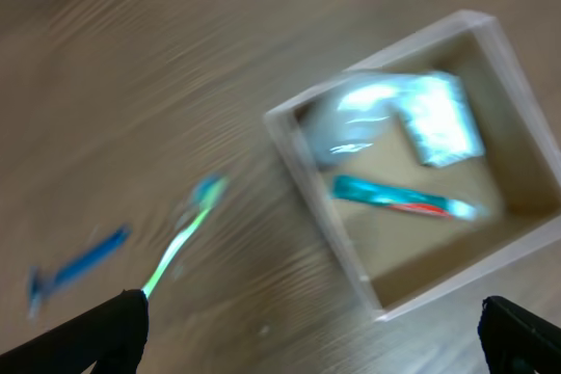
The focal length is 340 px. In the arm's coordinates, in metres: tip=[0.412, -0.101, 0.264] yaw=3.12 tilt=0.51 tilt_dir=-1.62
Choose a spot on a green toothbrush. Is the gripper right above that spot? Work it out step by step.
Green toothbrush: pixel (213, 186)
Going straight down, the gripper lands at: (312, 232)
Offset right in the picture ≈ -0.108 m
Offset up in the picture ≈ 0.049 m
Picture right, in the arm's axes = (cos(yaw), sin(yaw)) = (cos(3.12), sin(3.12)) = (-1.000, 0.022)
Picture up, in the arm's axes = (-sin(yaw), cos(yaw)) = (-0.022, -1.000)
Move = offset right * picture right + offset up * picture up = -0.108 * (-1.000, 0.022) + 0.049 * (-0.022, -1.000) = (0.107, -0.051) m
New position = tip + move = (0.412, -0.101) + (0.107, -0.051) = (0.519, -0.152) m
Distance to move = sqrt(0.107^2 + (-0.051)^2) = 0.119 m
Lined up (within 0.02 m)? 0.119 >= 0.02, so no
